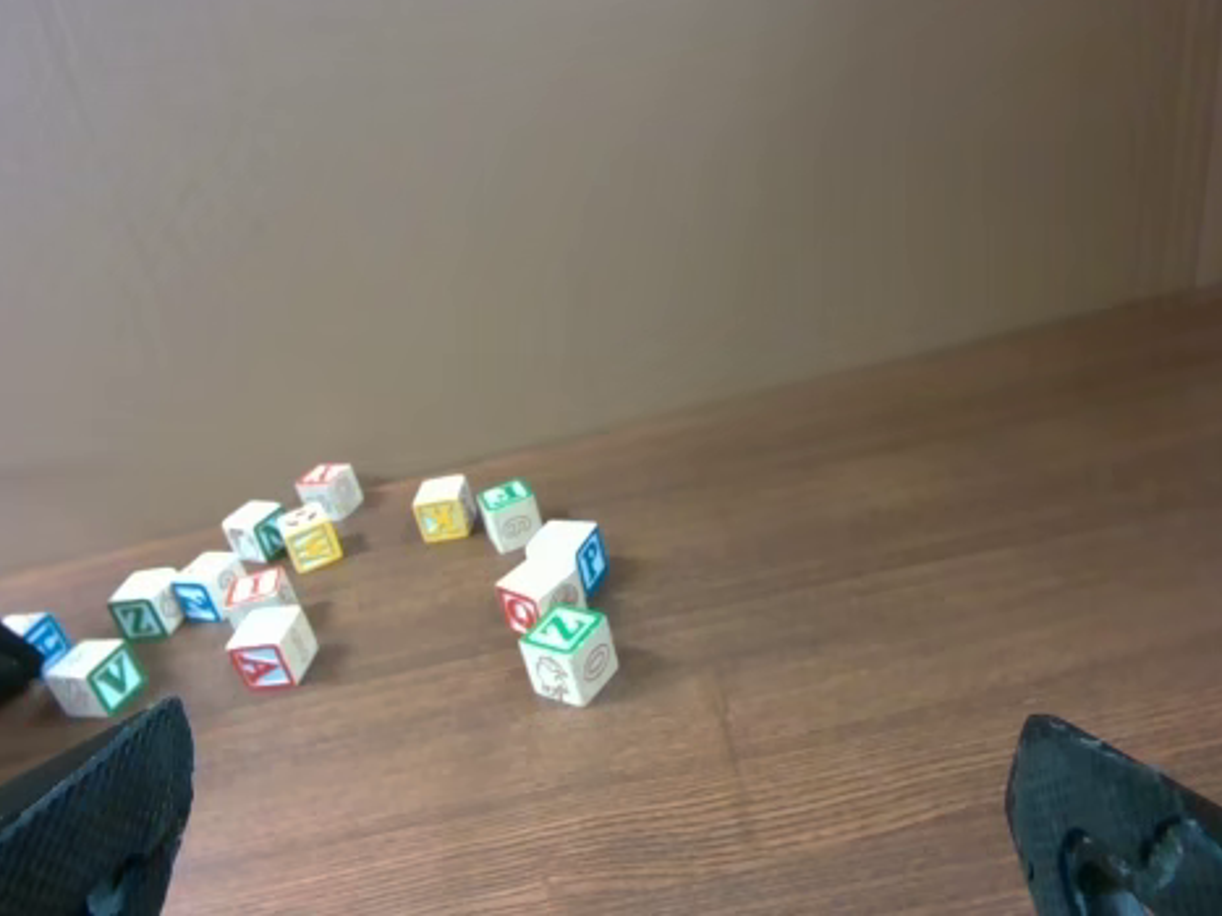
In reality, the pale cube @ (571, 663) is 47 mm wide.
The scene depth at the pale cube @ (571, 663) is 371 mm.
